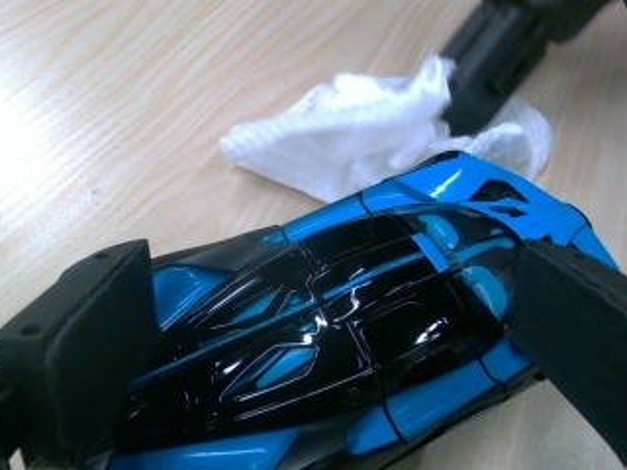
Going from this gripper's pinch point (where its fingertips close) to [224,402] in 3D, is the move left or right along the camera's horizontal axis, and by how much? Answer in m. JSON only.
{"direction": "left", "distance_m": 0.020}

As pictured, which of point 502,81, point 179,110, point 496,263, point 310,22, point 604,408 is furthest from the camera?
point 310,22

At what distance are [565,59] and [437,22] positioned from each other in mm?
65

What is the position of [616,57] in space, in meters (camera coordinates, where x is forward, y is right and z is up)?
(0.214, 0.148, 0.087)

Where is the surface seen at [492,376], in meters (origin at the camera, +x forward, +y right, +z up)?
(0.095, 0.039, -0.031)

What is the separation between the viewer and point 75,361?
5.9 cm

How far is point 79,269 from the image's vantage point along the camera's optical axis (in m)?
0.071

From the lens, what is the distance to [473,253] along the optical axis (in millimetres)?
108

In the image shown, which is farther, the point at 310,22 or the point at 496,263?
the point at 310,22

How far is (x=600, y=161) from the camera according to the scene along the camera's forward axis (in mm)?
170

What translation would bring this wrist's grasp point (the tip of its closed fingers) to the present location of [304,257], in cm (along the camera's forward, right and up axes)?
(-0.7, -0.6, -0.3)

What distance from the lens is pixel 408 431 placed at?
8.6 cm

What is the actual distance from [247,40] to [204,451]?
0.197 meters

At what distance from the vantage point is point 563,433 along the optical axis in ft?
0.361

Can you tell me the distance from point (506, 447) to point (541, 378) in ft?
0.065

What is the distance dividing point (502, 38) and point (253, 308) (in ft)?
0.381

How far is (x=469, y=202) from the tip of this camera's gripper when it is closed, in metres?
0.043

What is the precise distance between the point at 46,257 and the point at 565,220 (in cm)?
15.7

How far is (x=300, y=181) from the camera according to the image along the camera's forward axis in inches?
5.93

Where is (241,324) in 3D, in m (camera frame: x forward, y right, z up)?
(0.092, -0.016, -0.019)

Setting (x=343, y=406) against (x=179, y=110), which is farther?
(x=179, y=110)

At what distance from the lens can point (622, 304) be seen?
64 mm

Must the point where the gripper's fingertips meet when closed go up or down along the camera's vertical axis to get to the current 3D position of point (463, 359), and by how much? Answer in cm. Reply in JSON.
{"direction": "down", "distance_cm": 2.5}

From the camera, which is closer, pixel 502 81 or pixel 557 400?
pixel 557 400

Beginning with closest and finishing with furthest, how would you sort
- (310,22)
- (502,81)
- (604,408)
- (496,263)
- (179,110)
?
(604,408), (496,263), (502,81), (179,110), (310,22)

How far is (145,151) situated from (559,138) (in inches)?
6.56

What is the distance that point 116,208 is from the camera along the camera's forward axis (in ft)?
0.484
